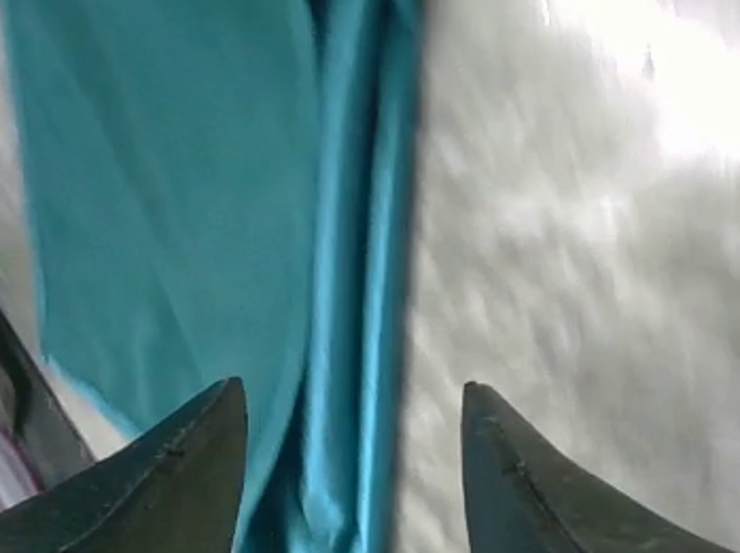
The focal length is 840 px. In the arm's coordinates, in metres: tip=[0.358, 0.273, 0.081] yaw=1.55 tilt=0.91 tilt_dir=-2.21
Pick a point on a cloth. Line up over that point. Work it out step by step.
Cloth: at (215, 66)
Going straight down, the gripper lands at: (570, 301)
Offset right in the picture ≈ -0.132 m
Offset up in the picture ≈ 0.041 m
Picture right, in the arm's axes = (cos(yaw), sin(yaw)) = (cos(1.55), sin(1.55)) = (0.021, 1.000)
Picture up, in the arm's axes = (-sin(yaw), cos(yaw)) = (-1.000, 0.021)
Move = offset right × picture right + offset up × picture up = -0.132 × (0.021, 1.000) + 0.041 × (-1.000, 0.021) = (-0.044, -0.131) m
Goal = tip + move = (0.358, 0.273) + (-0.044, -0.131) = (0.314, 0.142) m
Length of the move = √((-0.044)² + (-0.131)²) = 0.138 m
Already lined up (within 0.02 m)? 0.138 ≥ 0.02, so no
